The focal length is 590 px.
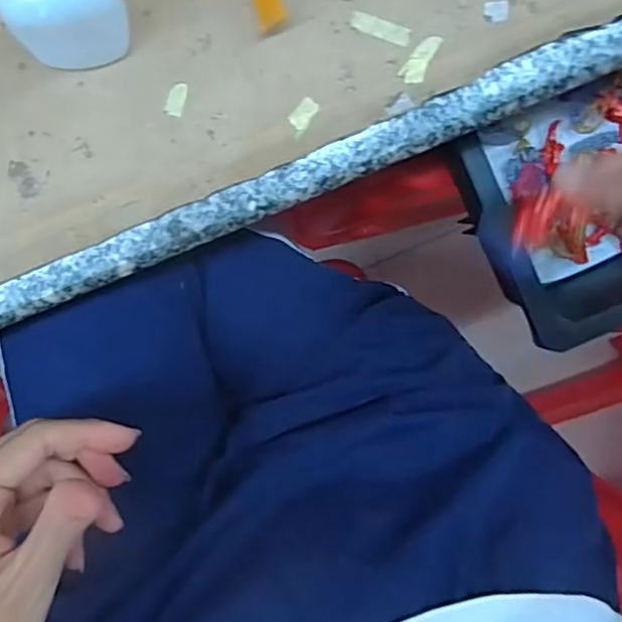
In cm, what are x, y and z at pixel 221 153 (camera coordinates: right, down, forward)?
(-3.9, -6.9, 25.0)

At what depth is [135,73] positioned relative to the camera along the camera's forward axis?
24.0cm

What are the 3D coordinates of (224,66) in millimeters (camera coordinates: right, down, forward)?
(-37, -107, 245)

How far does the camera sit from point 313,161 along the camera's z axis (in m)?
0.265

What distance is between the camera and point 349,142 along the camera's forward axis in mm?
265

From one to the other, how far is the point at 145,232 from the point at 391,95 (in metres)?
0.125

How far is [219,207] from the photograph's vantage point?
0.263m

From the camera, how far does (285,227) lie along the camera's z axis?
3.353 feet

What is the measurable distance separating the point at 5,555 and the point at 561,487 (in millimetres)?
286

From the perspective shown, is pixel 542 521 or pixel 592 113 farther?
pixel 592 113

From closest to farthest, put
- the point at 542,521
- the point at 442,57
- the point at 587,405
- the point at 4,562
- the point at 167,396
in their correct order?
the point at 4,562 < the point at 442,57 < the point at 542,521 < the point at 167,396 < the point at 587,405

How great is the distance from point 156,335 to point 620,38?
11.59 inches

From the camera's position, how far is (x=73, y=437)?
0.262m

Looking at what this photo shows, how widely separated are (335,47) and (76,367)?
0.249 m

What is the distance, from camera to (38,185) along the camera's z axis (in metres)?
0.242

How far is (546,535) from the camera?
35.0cm

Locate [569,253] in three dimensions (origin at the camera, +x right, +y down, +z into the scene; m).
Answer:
(0.209, -0.051, 0.518)

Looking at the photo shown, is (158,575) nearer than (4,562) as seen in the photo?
No

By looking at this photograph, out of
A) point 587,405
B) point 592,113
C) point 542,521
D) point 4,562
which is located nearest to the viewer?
point 4,562

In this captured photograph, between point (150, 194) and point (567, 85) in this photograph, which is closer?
point (150, 194)

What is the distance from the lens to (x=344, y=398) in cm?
40.3

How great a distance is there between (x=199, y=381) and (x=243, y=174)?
0.181 m

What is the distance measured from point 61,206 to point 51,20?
85 mm
